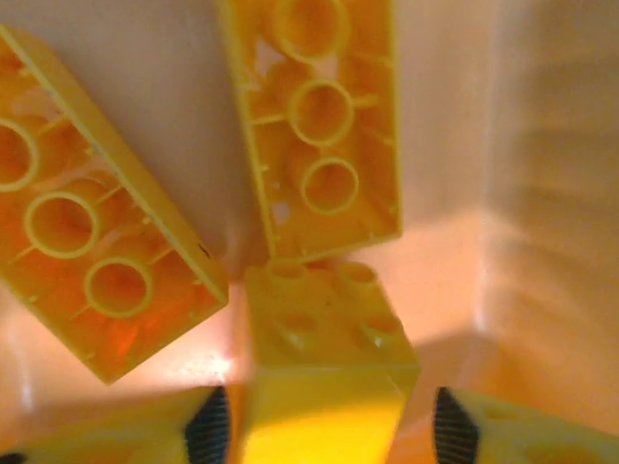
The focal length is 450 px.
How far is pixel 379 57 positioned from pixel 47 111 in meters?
0.067

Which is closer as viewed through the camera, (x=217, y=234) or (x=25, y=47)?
(x=25, y=47)

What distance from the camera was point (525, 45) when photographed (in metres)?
0.114

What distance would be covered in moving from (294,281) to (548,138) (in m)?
0.075

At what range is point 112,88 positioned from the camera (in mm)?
102

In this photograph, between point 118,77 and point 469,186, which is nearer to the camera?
point 118,77

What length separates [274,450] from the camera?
0.090 m

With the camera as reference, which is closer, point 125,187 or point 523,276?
point 125,187

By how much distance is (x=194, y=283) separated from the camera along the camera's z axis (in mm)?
96

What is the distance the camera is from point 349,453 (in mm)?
95

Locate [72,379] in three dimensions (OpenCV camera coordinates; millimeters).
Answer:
(-61, 38, 116)

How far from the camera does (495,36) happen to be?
0.378 ft

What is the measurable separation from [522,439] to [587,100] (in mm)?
78

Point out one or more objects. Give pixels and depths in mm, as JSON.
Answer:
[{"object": "orange tray", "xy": [578, 202], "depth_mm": 106}, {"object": "small yellow brick", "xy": [320, 374], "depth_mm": 84}]

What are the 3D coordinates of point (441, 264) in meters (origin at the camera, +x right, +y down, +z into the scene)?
(0.039, 0.010, 0.130)

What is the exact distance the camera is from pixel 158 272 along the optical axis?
96mm

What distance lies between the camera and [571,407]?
4.42 inches

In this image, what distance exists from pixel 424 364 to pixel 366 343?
5.4 centimetres
